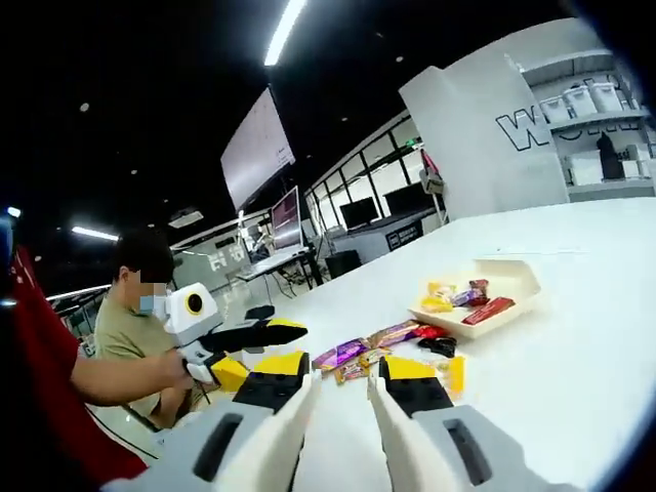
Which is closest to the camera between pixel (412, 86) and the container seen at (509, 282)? the container seen at (509, 282)
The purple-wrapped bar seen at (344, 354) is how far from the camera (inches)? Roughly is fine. 11 in
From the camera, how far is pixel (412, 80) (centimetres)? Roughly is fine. 210 cm
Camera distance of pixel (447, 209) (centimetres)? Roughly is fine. 254 cm
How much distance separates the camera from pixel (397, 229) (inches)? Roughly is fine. 94 in
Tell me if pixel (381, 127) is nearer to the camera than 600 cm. yes
